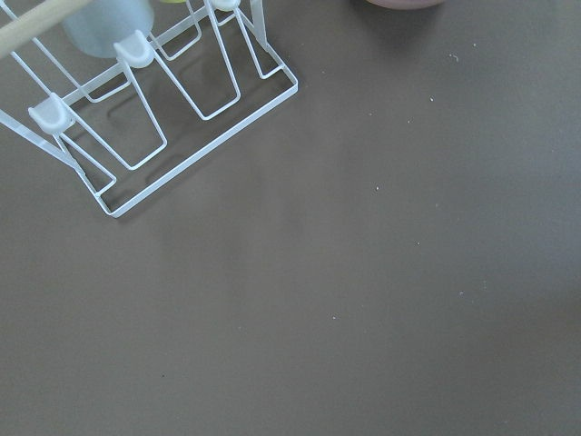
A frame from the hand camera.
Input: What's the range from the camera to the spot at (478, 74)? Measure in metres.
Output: about 0.438 m
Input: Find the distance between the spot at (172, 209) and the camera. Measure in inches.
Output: about 16.3 in
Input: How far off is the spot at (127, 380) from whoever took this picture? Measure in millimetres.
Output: about 385 mm
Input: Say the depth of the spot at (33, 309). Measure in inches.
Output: about 15.6 in
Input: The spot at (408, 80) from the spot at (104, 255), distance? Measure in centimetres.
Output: about 35.1 cm
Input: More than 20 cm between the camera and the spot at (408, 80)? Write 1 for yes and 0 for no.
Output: 1
